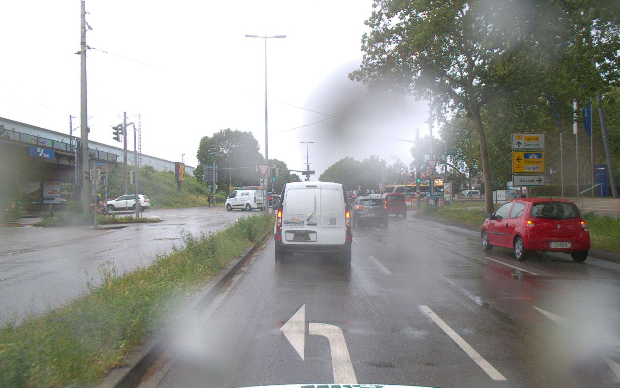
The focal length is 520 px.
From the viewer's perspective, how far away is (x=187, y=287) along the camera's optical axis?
6.98 m

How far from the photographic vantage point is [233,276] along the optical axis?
935cm

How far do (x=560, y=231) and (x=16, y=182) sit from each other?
3240 cm

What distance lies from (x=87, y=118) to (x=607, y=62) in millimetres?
27873

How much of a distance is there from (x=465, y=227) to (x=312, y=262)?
1490cm

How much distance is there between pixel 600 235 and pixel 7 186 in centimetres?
3268

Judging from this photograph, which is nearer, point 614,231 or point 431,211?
point 614,231

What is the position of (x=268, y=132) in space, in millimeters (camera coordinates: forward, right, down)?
(30095, -2701, -3220)

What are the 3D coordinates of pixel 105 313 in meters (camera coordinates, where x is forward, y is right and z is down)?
(4.95, -1.99, 1.11)

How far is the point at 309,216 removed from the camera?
11.0 m

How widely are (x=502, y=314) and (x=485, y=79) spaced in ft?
34.7

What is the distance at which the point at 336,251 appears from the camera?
433 inches

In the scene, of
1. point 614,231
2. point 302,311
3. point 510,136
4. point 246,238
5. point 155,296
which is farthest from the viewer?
point 510,136

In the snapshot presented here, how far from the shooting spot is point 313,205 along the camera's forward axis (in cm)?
1105

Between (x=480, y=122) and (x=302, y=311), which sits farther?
(x=480, y=122)

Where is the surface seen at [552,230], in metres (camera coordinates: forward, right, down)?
(11.97, 5.44, 0.87)

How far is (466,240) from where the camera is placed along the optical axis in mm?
23694

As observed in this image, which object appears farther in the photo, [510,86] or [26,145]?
[26,145]

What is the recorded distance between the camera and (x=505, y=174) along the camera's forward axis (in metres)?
23.4

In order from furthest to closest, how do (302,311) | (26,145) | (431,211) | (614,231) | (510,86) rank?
(26,145), (431,211), (510,86), (614,231), (302,311)

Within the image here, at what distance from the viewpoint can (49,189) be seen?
201 ft

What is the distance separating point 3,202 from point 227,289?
3021 cm

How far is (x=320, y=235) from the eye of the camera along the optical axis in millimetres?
11019
